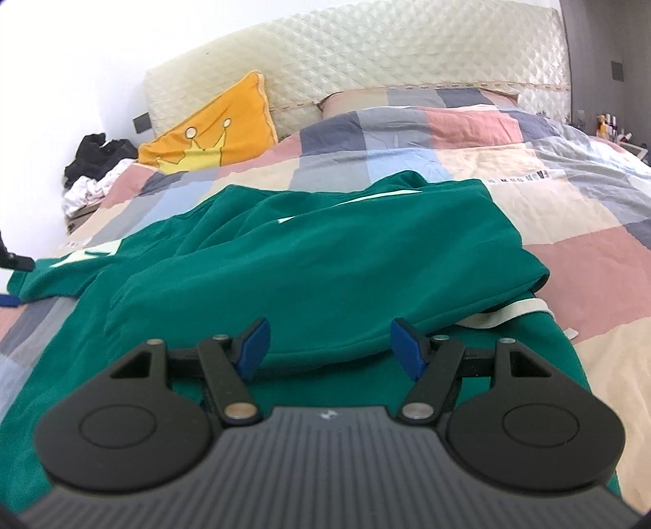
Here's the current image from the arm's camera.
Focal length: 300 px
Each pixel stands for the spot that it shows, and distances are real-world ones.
Straight-line distance, the spot at (x=315, y=240) to the spot at (x=153, y=47): 1426 millimeters.
From the viewpoint of this photo, the spot at (x=521, y=206) is 408 millimeters away.
From the look of it, the spot at (x=257, y=331) is 113 millimeters from the camera.
In camera coordinates, the spot at (x=296, y=264) has a depth of 246 millimeters.
The distance from the camera to the spot at (x=237, y=116) is 919 millimeters.
From where the picture was taken, the spot at (x=315, y=240) is about 266 millimeters away.
The spot at (x=499, y=264) is at a depth of 217 millimeters.
